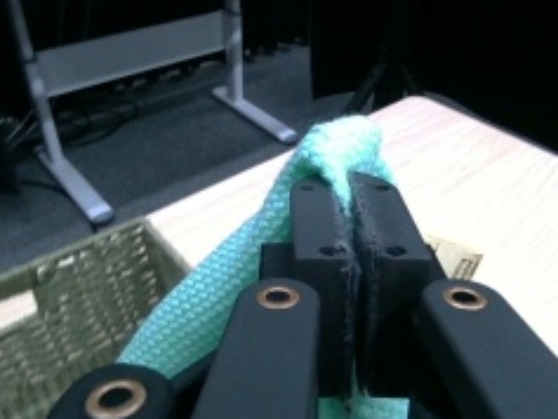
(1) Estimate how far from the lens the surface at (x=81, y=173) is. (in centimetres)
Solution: 174.1 cm
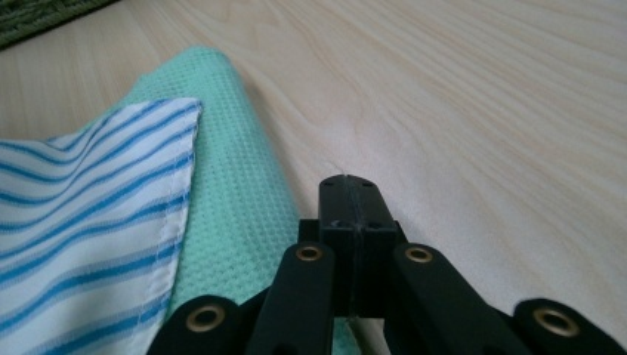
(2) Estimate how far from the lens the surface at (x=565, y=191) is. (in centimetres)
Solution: 11.2 cm
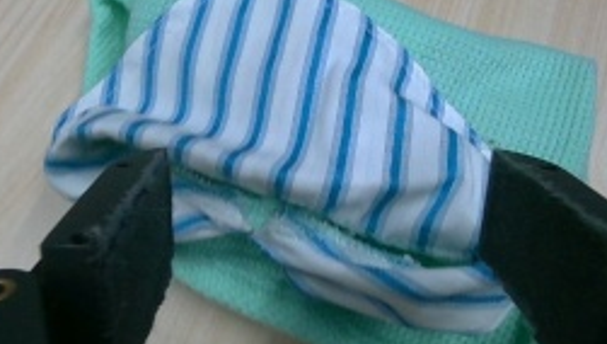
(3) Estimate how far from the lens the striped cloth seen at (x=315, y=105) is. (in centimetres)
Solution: 14.7 cm
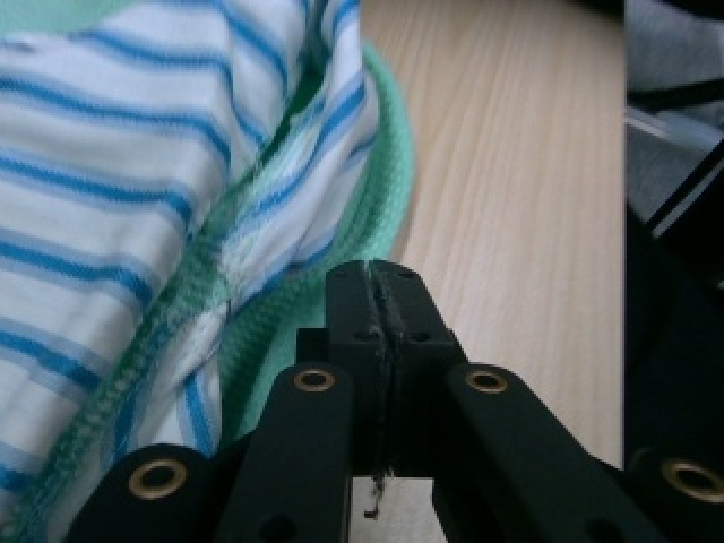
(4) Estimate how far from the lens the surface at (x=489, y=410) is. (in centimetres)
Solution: 6.5 cm
